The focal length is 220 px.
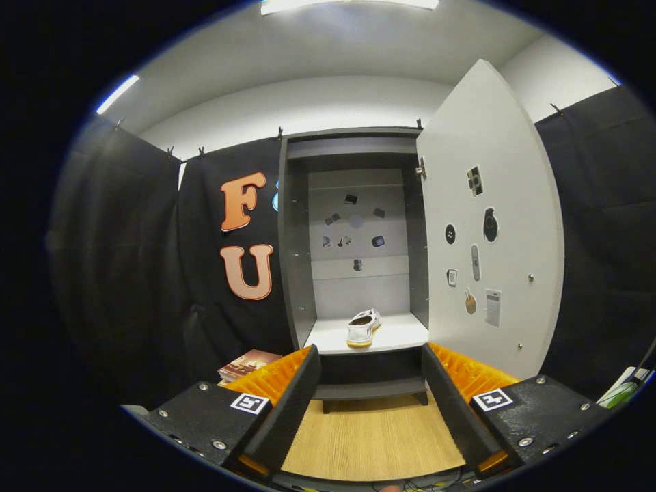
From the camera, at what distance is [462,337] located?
29.7cm

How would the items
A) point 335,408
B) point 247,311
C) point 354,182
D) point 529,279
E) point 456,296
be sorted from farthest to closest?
1. point 247,311
2. point 354,182
3. point 335,408
4. point 456,296
5. point 529,279

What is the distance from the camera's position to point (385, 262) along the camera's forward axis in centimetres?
73.7

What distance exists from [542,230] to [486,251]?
0.350ft

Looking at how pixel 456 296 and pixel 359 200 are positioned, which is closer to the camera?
pixel 456 296

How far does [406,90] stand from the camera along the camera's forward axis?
1.112 metres

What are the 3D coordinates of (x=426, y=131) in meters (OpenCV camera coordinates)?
(0.205, -0.301, 0.405)

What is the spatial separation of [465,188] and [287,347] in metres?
1.018

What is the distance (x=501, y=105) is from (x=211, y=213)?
1187mm

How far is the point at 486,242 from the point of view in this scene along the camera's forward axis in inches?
9.45

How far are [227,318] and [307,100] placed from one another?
1.544 metres

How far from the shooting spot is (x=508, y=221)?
0.628 feet

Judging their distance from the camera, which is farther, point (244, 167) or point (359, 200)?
point (244, 167)

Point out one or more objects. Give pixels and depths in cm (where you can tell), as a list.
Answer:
- cabinet door (493,232): 22.5 cm
- shoe cabinet (352,253): 75.1 cm
- wooden floor (374,438)
- white shoe (363,327): 50.9 cm

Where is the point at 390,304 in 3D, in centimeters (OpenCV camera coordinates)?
(21.1, 23.3, 72.9)

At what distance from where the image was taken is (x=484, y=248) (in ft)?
0.811

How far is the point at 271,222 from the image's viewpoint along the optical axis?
976 mm

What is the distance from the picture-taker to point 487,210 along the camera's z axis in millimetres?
234
